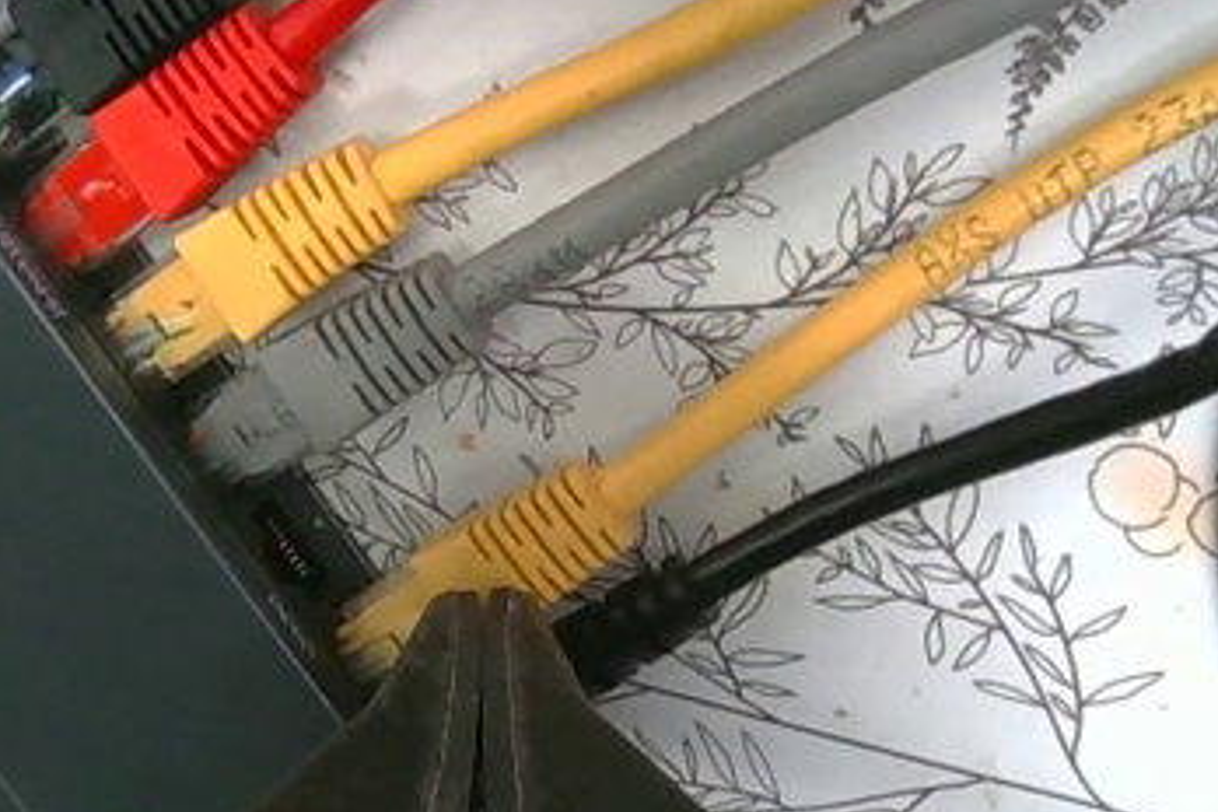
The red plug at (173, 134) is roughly 0.5 in across.
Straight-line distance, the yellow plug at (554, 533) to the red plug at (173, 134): 2.3 in.
